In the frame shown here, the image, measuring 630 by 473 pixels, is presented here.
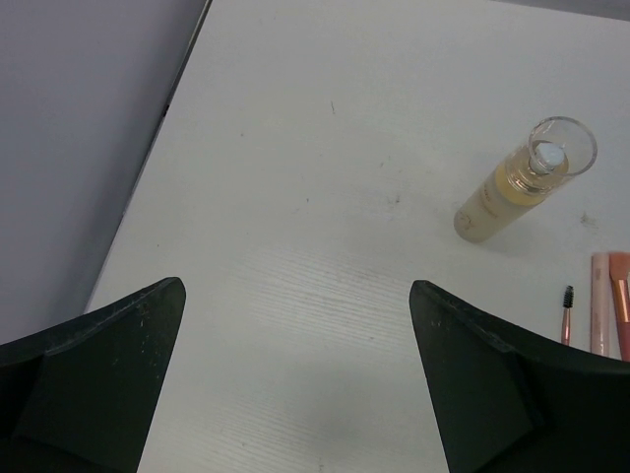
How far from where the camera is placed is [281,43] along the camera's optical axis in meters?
0.472

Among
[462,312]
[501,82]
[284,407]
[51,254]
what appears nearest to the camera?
[462,312]

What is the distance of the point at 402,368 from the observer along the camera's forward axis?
1.192 feet

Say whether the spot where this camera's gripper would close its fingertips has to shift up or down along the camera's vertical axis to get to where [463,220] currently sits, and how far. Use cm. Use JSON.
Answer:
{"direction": "up", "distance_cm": 3.9}

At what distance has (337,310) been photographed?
382mm

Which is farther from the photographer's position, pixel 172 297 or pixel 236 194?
pixel 236 194

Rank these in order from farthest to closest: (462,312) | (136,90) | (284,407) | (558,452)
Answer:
1. (136,90)
2. (284,407)
3. (462,312)
4. (558,452)

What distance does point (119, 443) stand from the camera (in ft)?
0.332

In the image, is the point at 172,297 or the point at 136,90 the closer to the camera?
the point at 172,297

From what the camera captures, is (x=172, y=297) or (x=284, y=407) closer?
(x=172, y=297)

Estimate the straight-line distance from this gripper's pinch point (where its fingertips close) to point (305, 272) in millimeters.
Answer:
245

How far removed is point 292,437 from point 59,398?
316 millimetres

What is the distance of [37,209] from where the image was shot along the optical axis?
0.368 metres

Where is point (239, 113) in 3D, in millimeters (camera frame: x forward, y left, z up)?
(450, 84, 151)

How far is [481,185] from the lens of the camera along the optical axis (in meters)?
0.316

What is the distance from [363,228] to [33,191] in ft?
1.053

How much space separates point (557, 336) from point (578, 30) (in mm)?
356

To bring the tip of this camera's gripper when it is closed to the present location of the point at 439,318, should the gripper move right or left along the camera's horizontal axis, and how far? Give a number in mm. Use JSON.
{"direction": "right", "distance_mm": 45}

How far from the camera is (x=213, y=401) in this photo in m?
0.368

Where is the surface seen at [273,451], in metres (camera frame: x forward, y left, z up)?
(0.353, 0.035, -0.193)

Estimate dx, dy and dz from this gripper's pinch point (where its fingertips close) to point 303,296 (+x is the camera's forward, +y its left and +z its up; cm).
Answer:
(23.9, 0.2, -3.7)

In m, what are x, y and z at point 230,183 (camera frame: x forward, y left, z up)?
(0.427, 0.089, 0.065)

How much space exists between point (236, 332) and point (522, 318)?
0.912 ft

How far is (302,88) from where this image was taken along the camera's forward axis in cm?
45.2

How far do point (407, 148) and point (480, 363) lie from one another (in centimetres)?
36.4

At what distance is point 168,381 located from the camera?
37.6 cm

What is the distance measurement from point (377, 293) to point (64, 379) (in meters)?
0.327
